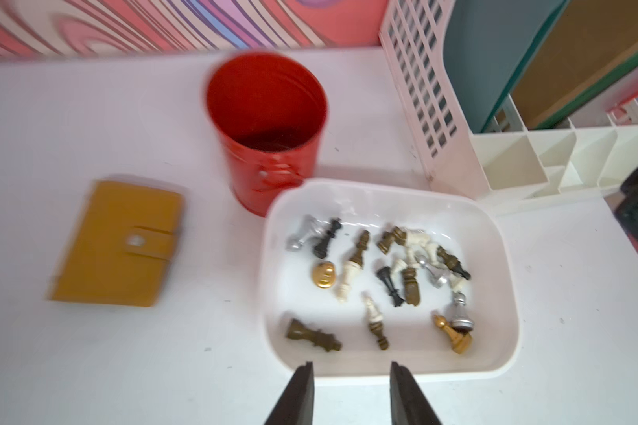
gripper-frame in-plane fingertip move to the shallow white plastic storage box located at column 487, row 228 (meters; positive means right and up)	0.153, -0.040
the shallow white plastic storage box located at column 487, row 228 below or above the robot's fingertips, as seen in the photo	above
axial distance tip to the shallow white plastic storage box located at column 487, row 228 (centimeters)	20.0
